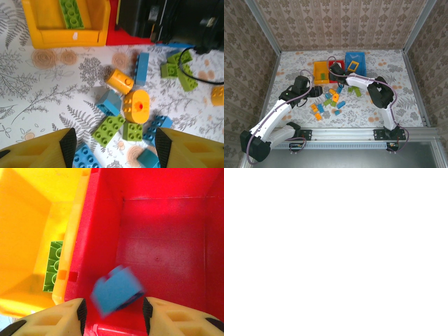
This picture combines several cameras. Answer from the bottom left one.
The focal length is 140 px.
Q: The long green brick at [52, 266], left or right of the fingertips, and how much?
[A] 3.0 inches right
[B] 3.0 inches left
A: [B] 3.0 inches left
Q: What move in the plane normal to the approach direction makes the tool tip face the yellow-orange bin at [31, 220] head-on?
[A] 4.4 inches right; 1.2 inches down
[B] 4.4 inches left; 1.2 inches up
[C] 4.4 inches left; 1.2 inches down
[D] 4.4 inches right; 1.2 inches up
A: [B] 4.4 inches left; 1.2 inches up
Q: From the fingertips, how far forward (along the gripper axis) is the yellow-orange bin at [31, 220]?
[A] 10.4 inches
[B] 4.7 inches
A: [B] 4.7 inches
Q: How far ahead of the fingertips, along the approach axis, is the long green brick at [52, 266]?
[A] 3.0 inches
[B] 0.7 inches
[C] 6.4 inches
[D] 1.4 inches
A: [A] 3.0 inches
